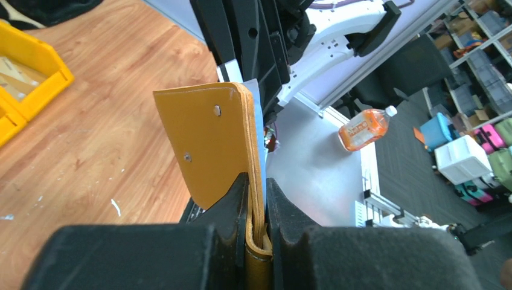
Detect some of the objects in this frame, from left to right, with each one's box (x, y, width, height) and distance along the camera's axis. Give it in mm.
yellow plastic bin: [0, 21, 74, 125], 443 mm
black office chair: [334, 35, 118, 82], 2259 mm
orange drink bottle: [339, 106, 58, 46], 835 mm
blue plastic bin: [420, 113, 33, 38], 3642 mm
cardboard box: [434, 34, 19, 16], 4986 mm
white storage box: [435, 135, 57, 50], 3106 mm
gray storage bin: [440, 48, 15, 17], 4836 mm
gray storage bin: [453, 84, 25, 31], 4119 mm
gray storage bin: [459, 31, 14, 15], 4670 mm
gray storage bin: [468, 48, 23, 21], 4168 mm
cardboard box: [469, 110, 21, 17], 3713 mm
white storage box: [473, 173, 28, 17], 3188 mm
pink case: [475, 124, 32, 30], 3432 mm
gray storage bin: [475, 65, 25, 22], 3896 mm
gray storage bin: [479, 10, 26, 25], 4404 mm

